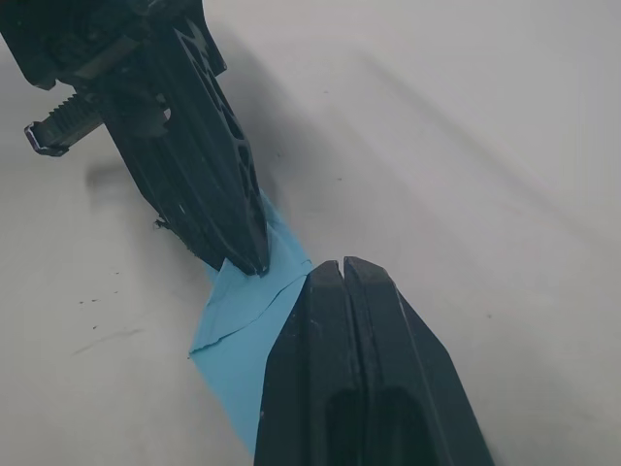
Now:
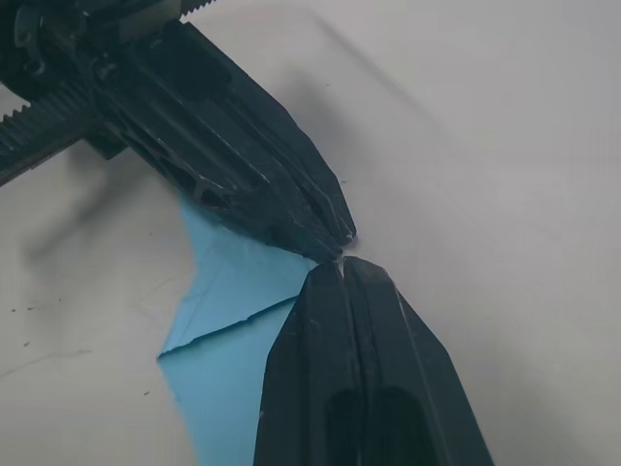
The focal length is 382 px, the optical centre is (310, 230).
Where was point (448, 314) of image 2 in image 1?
[431, 284]
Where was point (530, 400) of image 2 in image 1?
[499, 350]
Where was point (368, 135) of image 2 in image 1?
[360, 135]
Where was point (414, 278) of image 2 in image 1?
[401, 256]
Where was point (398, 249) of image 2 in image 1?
[387, 233]
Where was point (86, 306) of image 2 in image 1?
[134, 297]
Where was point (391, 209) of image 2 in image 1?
[381, 198]
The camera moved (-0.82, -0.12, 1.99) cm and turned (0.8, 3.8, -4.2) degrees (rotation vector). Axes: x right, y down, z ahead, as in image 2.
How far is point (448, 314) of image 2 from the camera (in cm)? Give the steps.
In image 1: (431, 284)
Lens distortion: small
Corrected for the turn = (431, 284) rotated by (-0.8, -3.8, 4.2) degrees = (400, 296)
Shift in x = 400 - 448 = -48 px
Pixels from centre = 400 - 310 = 90 px
Depth = (focal length * move right - pixels from centre * move ahead) / shift = (382 * (-0.82) - 90 * 1.99) / (-48) = (-313.24 - 179.1) / (-48) = -492.34 / (-48) = 10.3 cm
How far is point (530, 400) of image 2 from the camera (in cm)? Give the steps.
In image 1: (499, 350)
Lens distortion: small
Corrected for the turn = (499, 350) rotated by (-0.8, -3.8, 4.2) degrees = (460, 365)
Shift in x = 460 - 530 = -70 px
Pixels from centre = 460 - 310 = 150 px
Depth = (focal length * move right - pixels from centre * move ahead) / shift = (382 * (-0.82) - 150 * 1.99) / (-70) = (-313.24 - 298.5) / (-70) = -611.74 / (-70) = 8.7 cm
